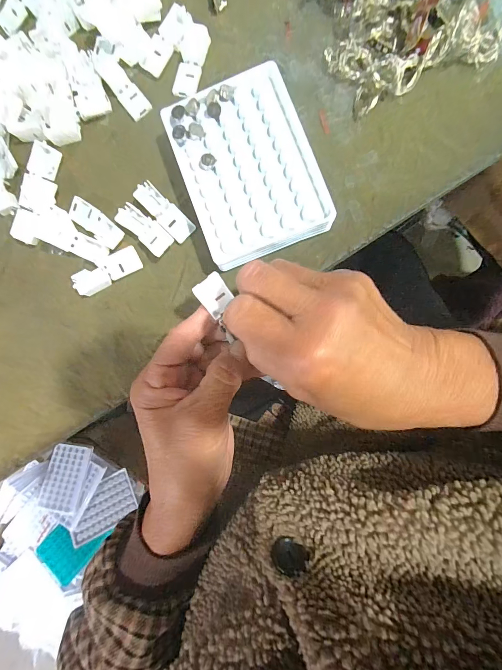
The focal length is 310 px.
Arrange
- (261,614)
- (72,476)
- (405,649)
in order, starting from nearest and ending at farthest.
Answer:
(405,649) < (261,614) < (72,476)

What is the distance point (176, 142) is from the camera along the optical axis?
24.1 centimetres

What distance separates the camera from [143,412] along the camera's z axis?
0.193 metres

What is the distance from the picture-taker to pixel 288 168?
236 millimetres

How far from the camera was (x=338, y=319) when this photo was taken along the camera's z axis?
5.49 inches

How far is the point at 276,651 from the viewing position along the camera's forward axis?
0.157 meters

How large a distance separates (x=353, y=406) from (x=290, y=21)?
32.3 centimetres

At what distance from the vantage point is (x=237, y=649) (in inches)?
6.22

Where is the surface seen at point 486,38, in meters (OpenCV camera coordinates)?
(0.182, -0.229, 0.241)

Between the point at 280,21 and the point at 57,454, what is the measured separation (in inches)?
30.31

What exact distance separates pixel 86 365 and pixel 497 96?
40.2cm

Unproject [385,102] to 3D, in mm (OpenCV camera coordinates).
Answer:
(111, -191, 256)

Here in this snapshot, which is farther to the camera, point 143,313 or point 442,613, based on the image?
point 143,313

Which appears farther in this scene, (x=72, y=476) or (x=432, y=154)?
(x=72, y=476)

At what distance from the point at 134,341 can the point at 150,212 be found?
4.22 inches

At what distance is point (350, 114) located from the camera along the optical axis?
0.258 m

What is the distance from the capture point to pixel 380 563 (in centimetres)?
15.6

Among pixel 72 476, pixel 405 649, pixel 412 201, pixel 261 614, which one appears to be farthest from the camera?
pixel 72 476

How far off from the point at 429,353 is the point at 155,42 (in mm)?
328

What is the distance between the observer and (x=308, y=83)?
0.259 m

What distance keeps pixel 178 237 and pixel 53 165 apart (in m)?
0.131

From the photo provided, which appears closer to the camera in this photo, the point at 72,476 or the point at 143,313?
the point at 143,313

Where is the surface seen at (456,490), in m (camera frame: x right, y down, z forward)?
(0.100, 0.076, 0.152)
